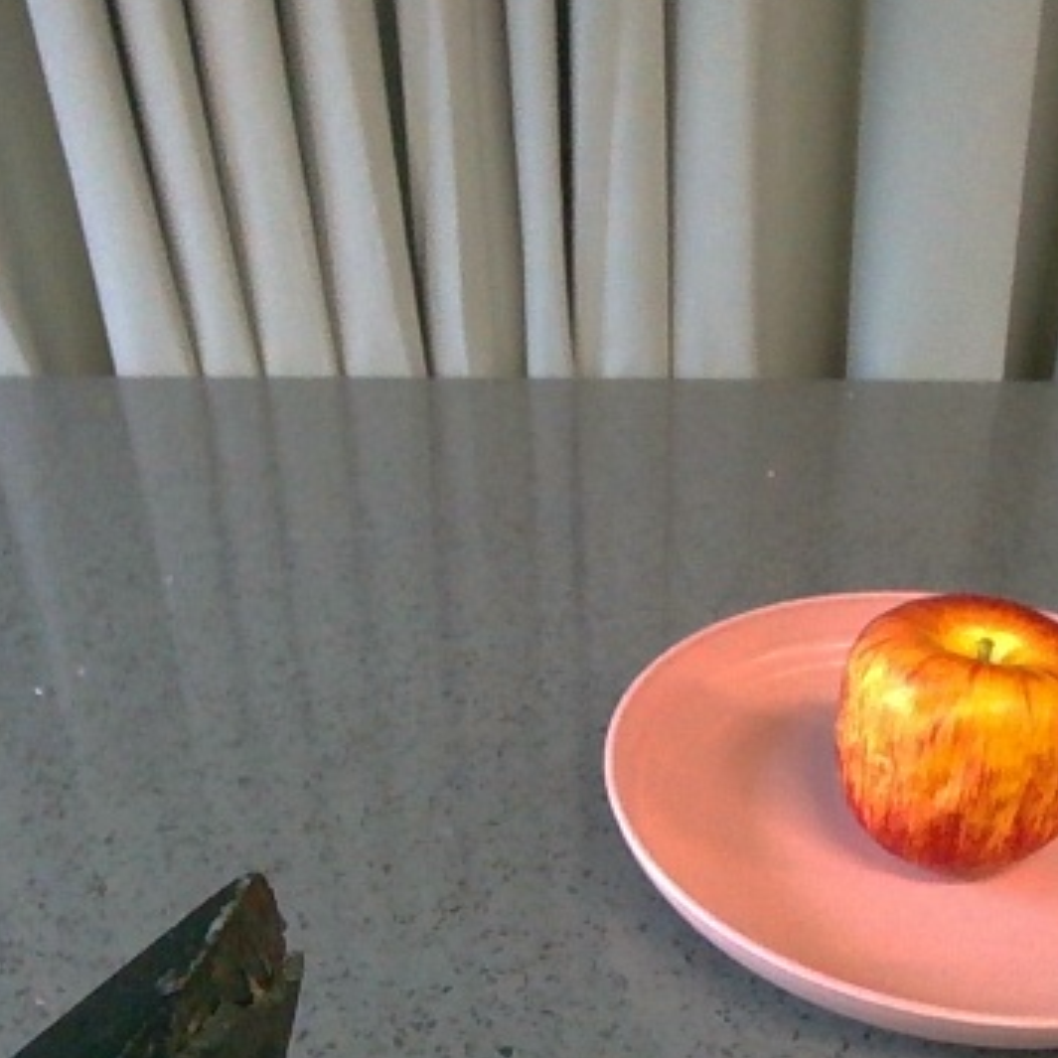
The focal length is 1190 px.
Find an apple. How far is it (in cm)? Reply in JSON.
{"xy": [967, 734], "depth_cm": 28.9}
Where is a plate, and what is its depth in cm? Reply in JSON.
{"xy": [743, 832], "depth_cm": 34.0}
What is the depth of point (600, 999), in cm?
29.0
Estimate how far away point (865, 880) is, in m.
0.324
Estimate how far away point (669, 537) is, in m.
0.529
